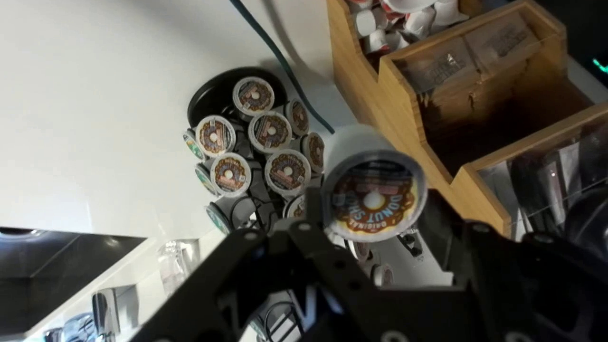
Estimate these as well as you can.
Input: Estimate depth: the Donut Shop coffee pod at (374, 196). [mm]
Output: 163 millimetres
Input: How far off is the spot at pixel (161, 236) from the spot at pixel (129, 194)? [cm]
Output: 20.3 centimetres
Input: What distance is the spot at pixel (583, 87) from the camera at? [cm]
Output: 35.8 centimetres
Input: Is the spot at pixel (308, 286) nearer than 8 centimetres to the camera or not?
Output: no
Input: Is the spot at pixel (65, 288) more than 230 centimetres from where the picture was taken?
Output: no
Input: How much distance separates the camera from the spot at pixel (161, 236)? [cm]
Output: 76.7 centimetres
